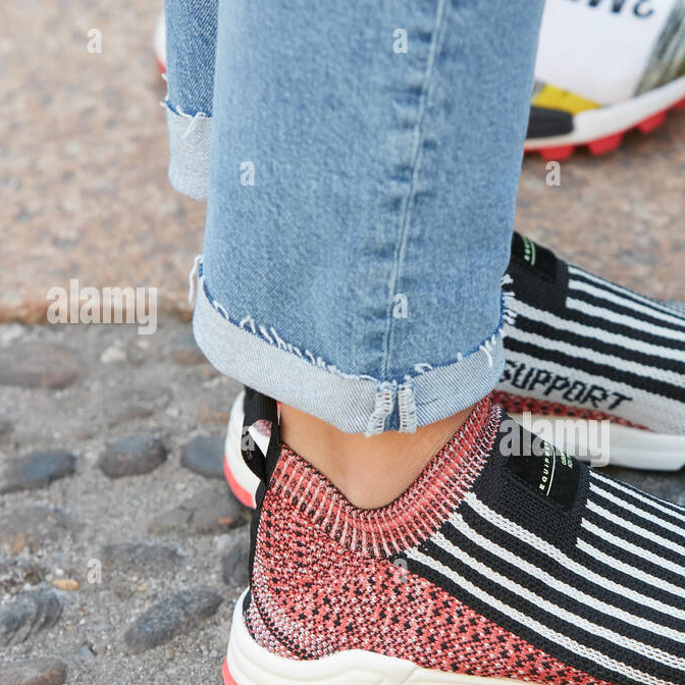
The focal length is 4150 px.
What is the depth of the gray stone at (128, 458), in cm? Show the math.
Edge pixels: (98, 466), (166, 445)
True size ~ 3.0 cm
Apparent size = sqrt((166 - 98)**2 + (466 - 445)**2) = 71 px
Depth = focal length * true size / apparent size = 4150 * 3.0 / 71 = 175.4 cm
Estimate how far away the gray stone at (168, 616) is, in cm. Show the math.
Edge pixels: (124, 641), (222, 593)
True size ~ 4.3 cm
Apparent size = sqrt((222 - 124)**2 + (641 - 593)**2) = 109 px
Depth = focal length * true size / apparent size = 4150 * 4.3 / 109 = 163.7 cm
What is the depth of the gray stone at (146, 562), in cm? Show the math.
Edge pixels: (100, 560), (183, 559)
True size ~ 3.3 cm
Apparent size = sqrt((183 - 100)**2 + (560 - 559)**2) = 83 px
Depth = focal length * true size / apparent size = 4150 * 3.3 / 83 = 165.0 cm
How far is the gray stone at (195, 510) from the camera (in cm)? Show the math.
Edge pixels: (151, 532), (238, 502)
True size ~ 3.8 cm
Apparent size = sqrt((238 - 151)**2 + (532 - 502)**2) = 92 px
Depth = focal length * true size / apparent size = 4150 * 3.8 / 92 = 171.4 cm
